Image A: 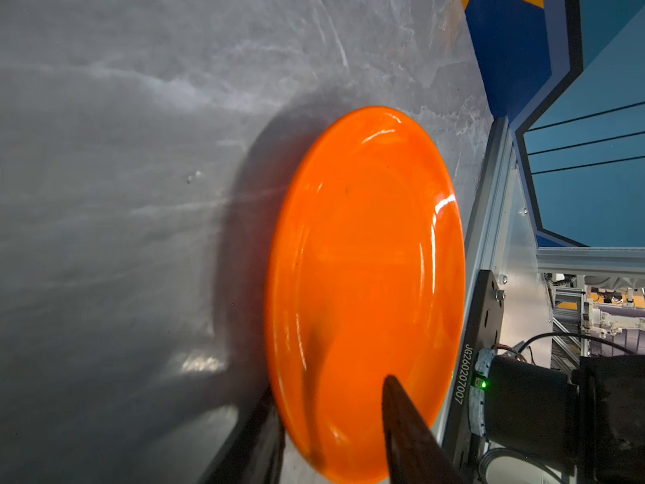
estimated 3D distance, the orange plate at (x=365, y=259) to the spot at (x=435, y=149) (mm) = 72
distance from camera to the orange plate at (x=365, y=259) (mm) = 125
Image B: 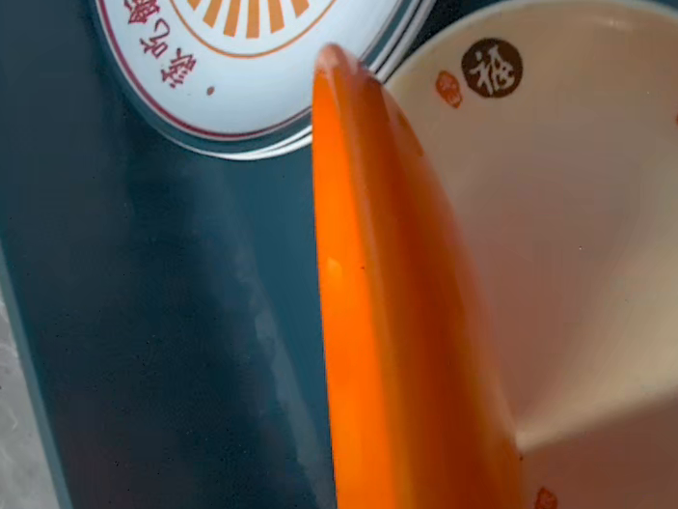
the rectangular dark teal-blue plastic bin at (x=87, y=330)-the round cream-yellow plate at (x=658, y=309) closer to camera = round cream-yellow plate
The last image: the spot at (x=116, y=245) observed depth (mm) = 254
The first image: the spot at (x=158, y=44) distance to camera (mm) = 76
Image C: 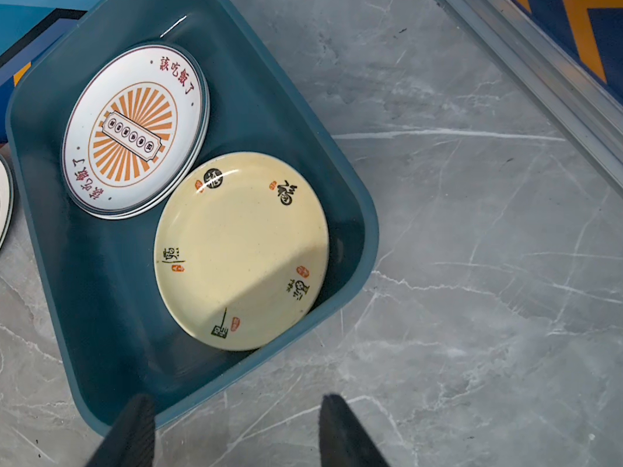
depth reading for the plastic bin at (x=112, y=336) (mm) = 324
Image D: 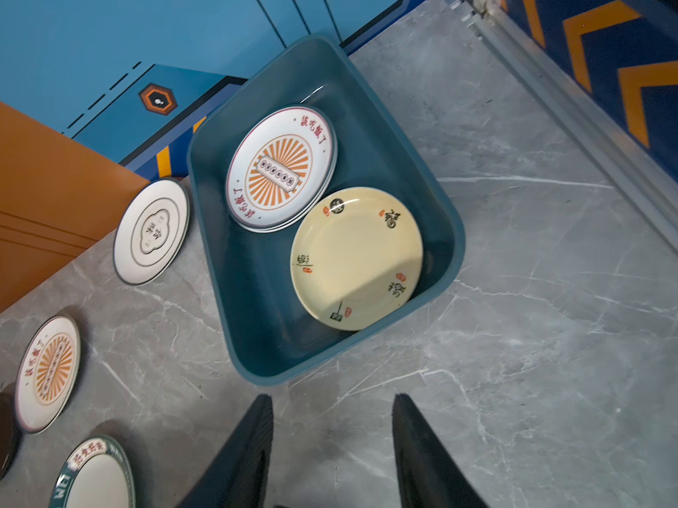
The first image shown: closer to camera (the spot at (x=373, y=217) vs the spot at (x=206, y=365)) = spot at (x=206, y=365)
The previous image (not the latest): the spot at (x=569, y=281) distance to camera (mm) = 293
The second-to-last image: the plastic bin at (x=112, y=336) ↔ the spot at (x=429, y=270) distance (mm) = 262
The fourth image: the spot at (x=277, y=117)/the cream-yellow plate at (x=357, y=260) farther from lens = spot at (x=277, y=117)
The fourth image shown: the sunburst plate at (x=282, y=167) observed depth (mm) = 397
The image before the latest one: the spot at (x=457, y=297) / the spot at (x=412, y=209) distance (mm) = 65
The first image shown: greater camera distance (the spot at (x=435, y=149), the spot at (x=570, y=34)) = spot at (x=570, y=34)
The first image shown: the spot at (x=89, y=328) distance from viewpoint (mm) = 66
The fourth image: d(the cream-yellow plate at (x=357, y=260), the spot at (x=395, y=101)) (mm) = 205
